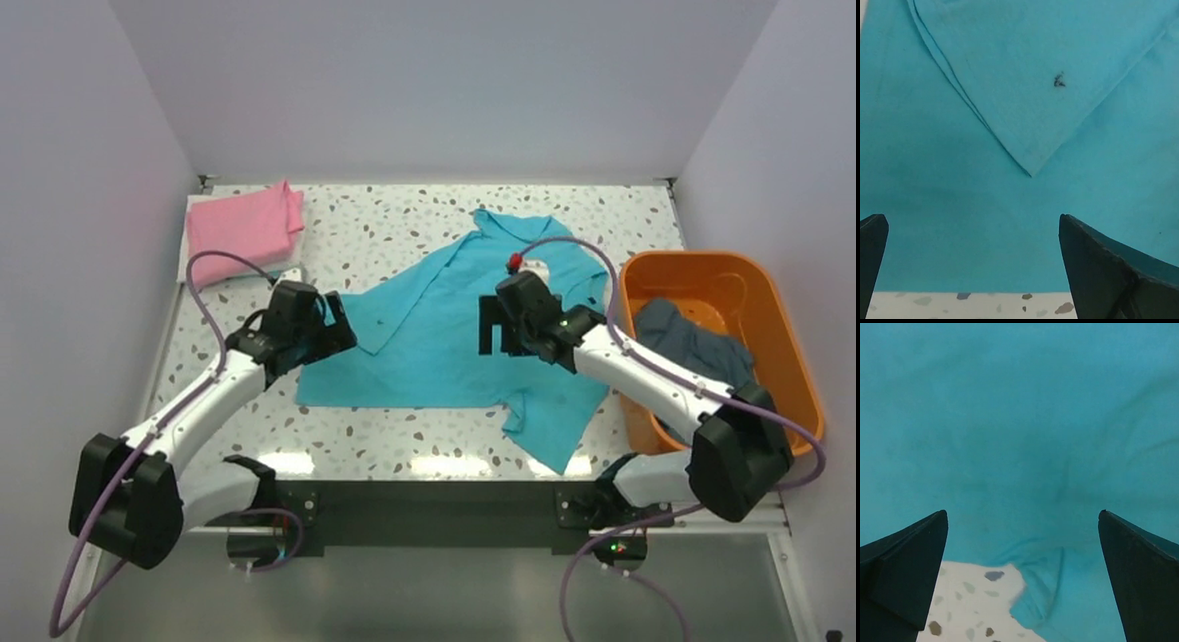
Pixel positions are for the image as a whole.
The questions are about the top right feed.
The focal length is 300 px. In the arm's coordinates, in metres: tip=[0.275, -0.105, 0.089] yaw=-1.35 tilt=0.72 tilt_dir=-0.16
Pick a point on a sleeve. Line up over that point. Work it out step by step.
Sleeve: at (1044, 78)
Spot straight below the gripper: (943, 185)
Gap right in the picture ~ 0.081 m
Gap up in the picture ~ 0.080 m
Picture right, in the arm's axes = (cos(yaw), sin(yaw)) = (cos(-1.35), sin(-1.35)) = (0.219, -0.976)
Picture up, in the arm's axes = (-sin(yaw), cos(yaw)) = (0.976, 0.219)
Move = gap right * picture right + gap up * picture up = 0.081 * (0.219, -0.976) + 0.080 * (0.976, 0.219) = (0.096, -0.062) m
Goal = tip + move = (0.275, -0.105) + (0.096, -0.062) = (0.371, -0.167) m
Length of the move = sqrt(0.096**2 + (-0.062)**2) = 0.114 m
Lined up already (within 0.02 m)? 0.114 >= 0.02, so no
